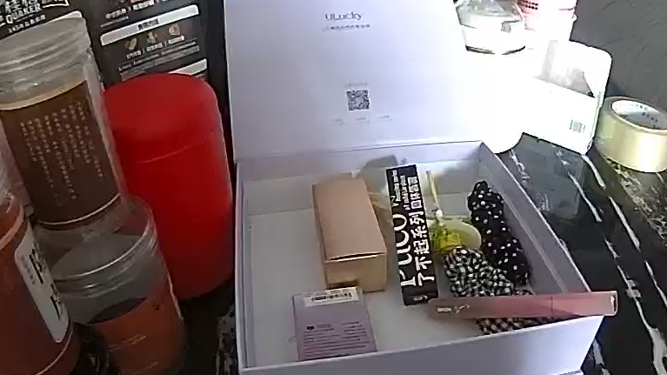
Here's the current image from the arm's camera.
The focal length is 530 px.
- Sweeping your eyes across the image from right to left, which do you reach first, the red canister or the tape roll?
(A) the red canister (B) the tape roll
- B
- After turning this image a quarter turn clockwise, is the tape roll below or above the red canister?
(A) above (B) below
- B
